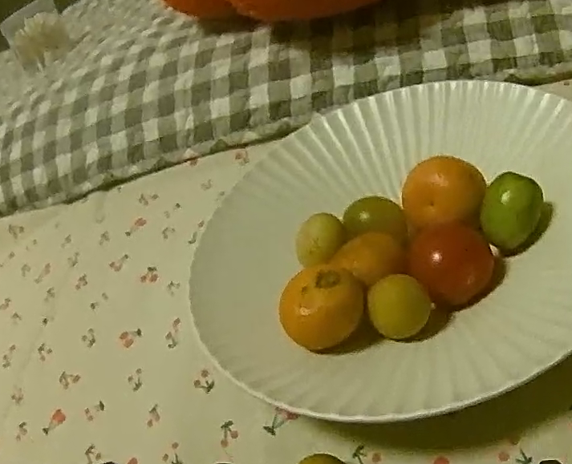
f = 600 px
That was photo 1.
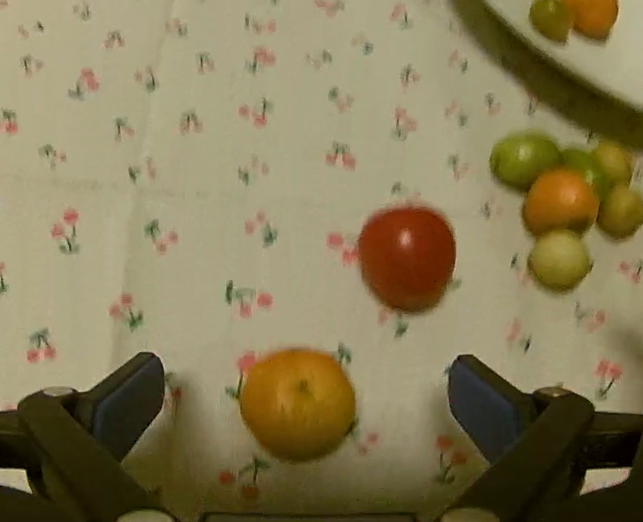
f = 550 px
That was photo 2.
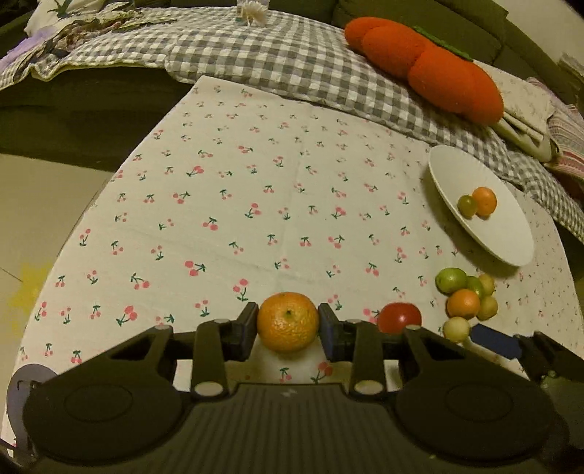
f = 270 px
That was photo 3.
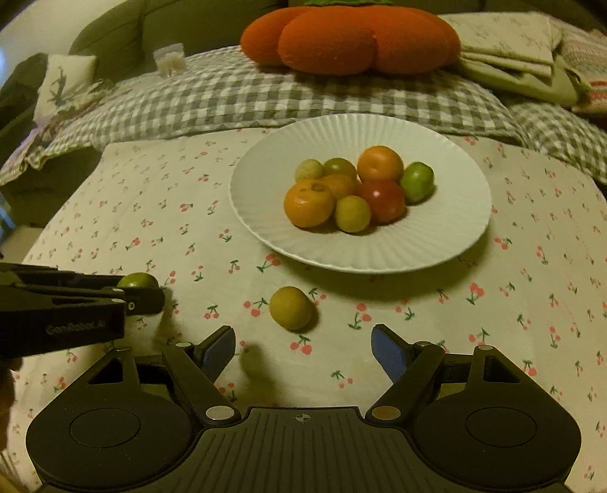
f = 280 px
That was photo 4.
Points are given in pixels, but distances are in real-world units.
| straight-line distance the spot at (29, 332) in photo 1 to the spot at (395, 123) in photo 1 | 28.2 cm |
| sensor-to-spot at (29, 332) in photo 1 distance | 39.2 cm |
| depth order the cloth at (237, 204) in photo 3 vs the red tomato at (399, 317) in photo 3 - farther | The cloth |
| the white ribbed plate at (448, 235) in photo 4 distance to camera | 17.5 cm |
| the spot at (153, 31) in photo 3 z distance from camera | 37.3 cm |
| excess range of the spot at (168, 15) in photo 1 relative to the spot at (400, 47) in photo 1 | 16.9 cm |
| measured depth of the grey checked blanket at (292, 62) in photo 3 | 36.2 cm |
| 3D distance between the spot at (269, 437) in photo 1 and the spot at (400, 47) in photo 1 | 27.2 cm |
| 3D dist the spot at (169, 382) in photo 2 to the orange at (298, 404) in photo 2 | 5.3 cm |
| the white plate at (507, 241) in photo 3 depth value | 30.2 cm |
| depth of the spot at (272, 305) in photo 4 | 17.2 cm |
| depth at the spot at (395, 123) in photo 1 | 33.5 cm |
